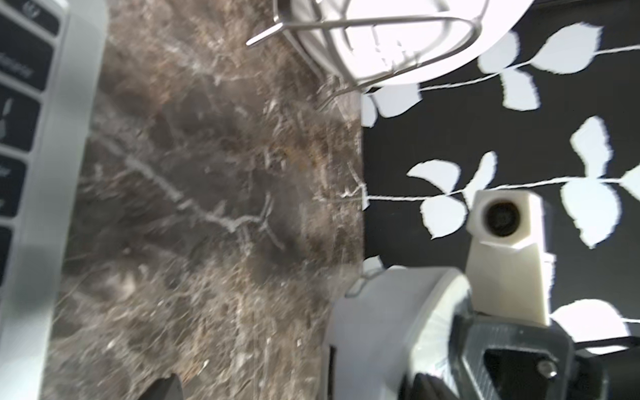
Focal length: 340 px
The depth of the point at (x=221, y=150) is 20.9 centimetres.
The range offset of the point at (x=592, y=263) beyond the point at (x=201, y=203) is 40.1 centimetres.
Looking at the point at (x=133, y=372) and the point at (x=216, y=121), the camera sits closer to the point at (x=133, y=372).
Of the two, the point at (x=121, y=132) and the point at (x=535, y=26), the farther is the point at (x=535, y=26).
